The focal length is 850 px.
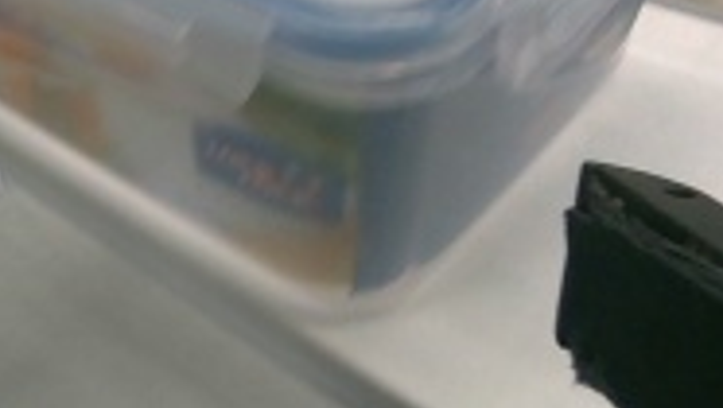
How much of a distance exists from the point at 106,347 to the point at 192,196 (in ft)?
0.782

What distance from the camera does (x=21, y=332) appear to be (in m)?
0.378

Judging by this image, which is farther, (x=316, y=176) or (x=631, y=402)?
(x=316, y=176)

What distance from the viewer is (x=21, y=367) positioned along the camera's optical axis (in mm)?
364

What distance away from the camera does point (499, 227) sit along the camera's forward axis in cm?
18.1

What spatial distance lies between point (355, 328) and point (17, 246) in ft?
1.017

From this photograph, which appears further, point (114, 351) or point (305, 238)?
point (114, 351)

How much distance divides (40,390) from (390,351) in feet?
0.834

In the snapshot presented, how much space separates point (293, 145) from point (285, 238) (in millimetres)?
24

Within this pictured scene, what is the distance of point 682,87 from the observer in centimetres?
21.9

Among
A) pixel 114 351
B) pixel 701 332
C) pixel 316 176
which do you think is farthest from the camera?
pixel 114 351

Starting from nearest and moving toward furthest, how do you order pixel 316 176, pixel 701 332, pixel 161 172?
pixel 701 332 < pixel 316 176 < pixel 161 172

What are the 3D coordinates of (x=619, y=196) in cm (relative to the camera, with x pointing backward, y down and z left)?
(-9.8, -0.1, -2.7)

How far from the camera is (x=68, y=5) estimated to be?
0.459 ft

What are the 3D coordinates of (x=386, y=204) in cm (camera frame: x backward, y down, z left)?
(-14.1, 0.0, -0.3)

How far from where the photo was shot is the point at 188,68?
0.128m

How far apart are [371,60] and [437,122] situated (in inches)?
0.74

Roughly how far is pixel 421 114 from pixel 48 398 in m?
0.288

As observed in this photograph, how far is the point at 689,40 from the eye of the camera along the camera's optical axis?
23.3cm

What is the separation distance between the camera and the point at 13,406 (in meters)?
0.351

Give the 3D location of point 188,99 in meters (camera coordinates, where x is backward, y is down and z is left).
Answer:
(-0.141, -0.018, 0.029)

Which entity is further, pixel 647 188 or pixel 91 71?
pixel 91 71

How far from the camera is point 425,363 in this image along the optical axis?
156mm
